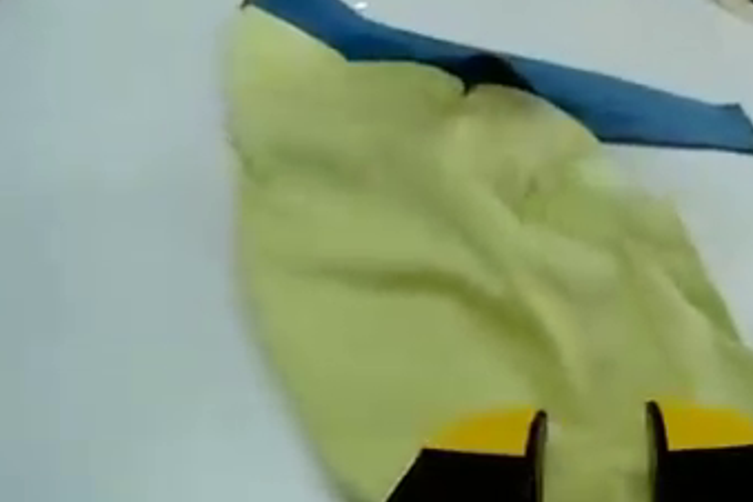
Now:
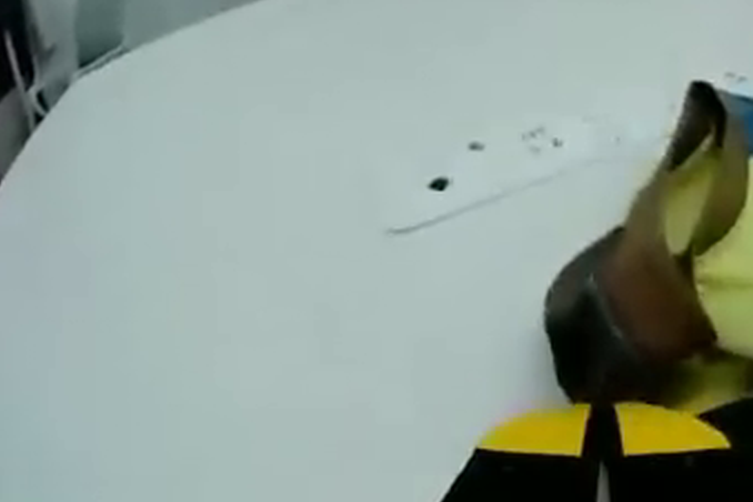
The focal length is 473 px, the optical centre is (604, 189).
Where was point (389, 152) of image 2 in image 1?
out of view
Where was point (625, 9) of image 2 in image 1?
out of view
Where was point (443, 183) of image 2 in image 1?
hidden
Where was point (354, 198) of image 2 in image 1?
out of view
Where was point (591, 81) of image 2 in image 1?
out of view
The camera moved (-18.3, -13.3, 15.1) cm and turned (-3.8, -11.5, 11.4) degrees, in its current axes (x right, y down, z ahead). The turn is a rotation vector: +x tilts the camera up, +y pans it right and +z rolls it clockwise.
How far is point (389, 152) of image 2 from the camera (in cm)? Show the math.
In image 1: out of view, so can't triangulate
Estimated depth ≈ 23.3 cm
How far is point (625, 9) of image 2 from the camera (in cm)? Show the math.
In image 1: out of view, so can't triangulate
Estimated depth ≈ 45.3 cm
